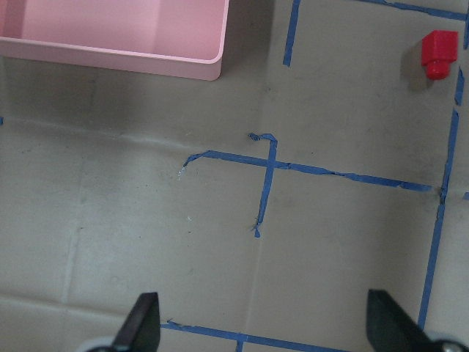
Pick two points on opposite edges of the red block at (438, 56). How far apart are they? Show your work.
Actual span ≈ 6.2 cm
Edges: (438, 80), (440, 30)
Span in pixels = √((440 - 438)² + (80 - 30)²) = 50 px
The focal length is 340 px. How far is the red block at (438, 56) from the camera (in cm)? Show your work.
Distance from the camera = focal length × actual span / span in pixels = 340 × 6.2 / 50 = 42.2 cm
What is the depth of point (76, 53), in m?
0.389
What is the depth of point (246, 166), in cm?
46.5
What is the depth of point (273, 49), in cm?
46.3
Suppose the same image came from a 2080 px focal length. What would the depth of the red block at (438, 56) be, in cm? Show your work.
Distance from the camera = focal length × actual span / span in pixels = 2080 × 6.2 / 50 = 257.9 cm
